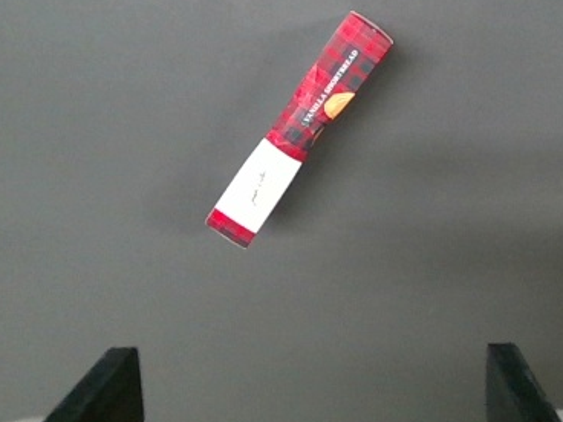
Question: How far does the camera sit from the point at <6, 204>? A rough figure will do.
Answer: Estimated at 61 cm.

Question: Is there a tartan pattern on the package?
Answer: Yes, there is.

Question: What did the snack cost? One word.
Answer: Unknown

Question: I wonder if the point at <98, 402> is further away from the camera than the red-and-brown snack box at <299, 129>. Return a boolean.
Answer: false

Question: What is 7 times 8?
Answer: 7 times 8 is 56.

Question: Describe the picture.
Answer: A long red plaid snack package with a white section lies on a plain grey surface, with two dark gripper fingers at the bottom corners.

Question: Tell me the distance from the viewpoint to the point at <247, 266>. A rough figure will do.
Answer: Close to 60 cm.

